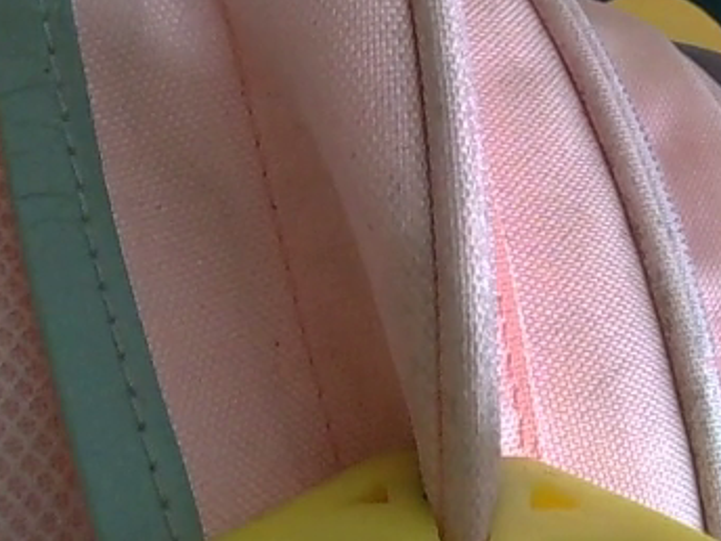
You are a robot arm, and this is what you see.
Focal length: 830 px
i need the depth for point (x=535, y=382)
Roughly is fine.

10 centimeters.

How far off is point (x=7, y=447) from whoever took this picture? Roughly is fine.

10 centimeters.

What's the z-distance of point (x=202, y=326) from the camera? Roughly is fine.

10 centimeters.

